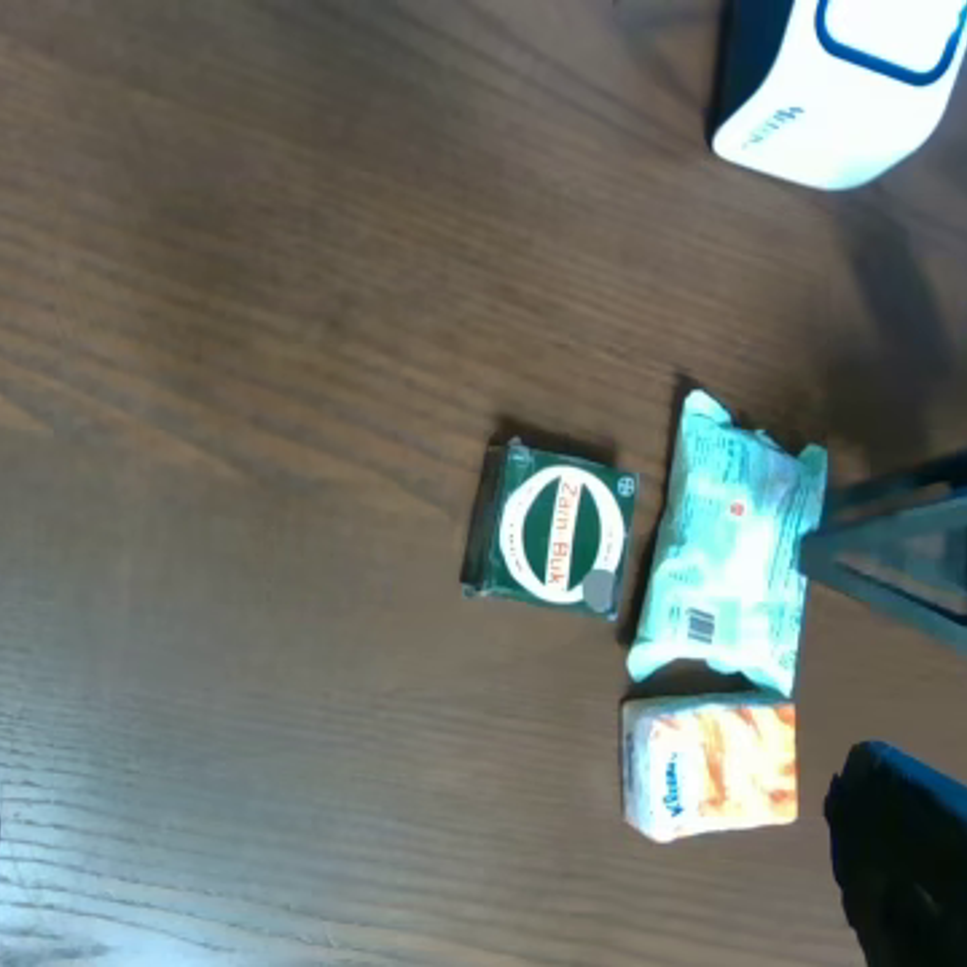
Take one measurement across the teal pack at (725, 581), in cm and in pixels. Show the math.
Actual size ≈ 10.3 cm
Edge pixels: (711, 668), (749, 434)
Apparent size = √((749 - 711)² + (668 - 434)²) = 237 px
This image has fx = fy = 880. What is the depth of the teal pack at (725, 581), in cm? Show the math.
Depth = focal length · actual size / apparent size = 880 · 10.3 / 237 = 38.2 cm
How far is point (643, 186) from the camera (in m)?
0.41
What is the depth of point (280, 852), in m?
0.35
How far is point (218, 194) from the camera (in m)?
0.35
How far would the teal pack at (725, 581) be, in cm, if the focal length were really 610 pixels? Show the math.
Depth = focal length · actual size / apparent size = 610 · 10.3 / 237 = 26.5 cm
